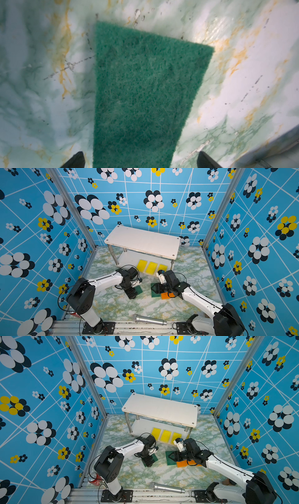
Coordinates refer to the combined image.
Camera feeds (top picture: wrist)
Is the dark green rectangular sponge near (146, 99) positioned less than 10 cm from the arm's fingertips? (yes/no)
Yes
